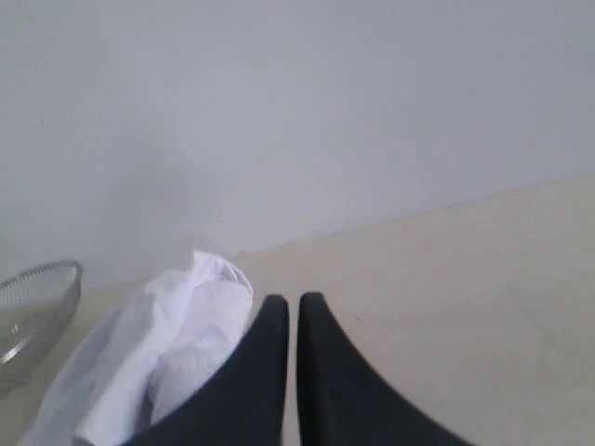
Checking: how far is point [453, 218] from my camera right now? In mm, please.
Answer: ~640 millimetres
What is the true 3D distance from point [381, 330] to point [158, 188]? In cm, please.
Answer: ~40.7 centimetres
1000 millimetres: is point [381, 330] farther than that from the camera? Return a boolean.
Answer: false
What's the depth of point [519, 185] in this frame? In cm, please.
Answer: ~64.1 centimetres
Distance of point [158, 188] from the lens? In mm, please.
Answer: ~701 millimetres
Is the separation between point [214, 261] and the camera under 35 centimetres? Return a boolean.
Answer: false
